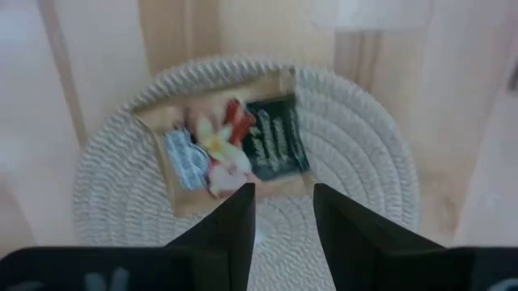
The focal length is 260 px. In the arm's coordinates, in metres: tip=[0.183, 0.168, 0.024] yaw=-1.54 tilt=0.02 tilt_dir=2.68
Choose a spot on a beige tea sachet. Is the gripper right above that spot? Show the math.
Beige tea sachet: at (231, 145)
Where the gripper would land: (281, 165)
Offset right in the image ≈ -0.025 m
Offset up in the image ≈ 0.013 m
Image right, in the arm's axes = (cos(yaw), sin(yaw)) = (cos(-1.54), sin(-1.54)) = (0.031, -1.000)
Image up, in the arm's axes = (-sin(yaw), cos(yaw)) = (1.000, 0.031)
Move = offset right × image right + offset up × image up = -0.025 × (0.031, -1.000) + 0.013 × (1.000, 0.031) = (0.012, 0.025) m
Target = tip + move = (0.183, 0.168) + (0.012, 0.025) = (0.195, 0.193) m
Distance to move = √(0.012² + 0.025²) = 0.028 m
Lined up (within 0.02 m)? 0.028 ≥ 0.02, so no
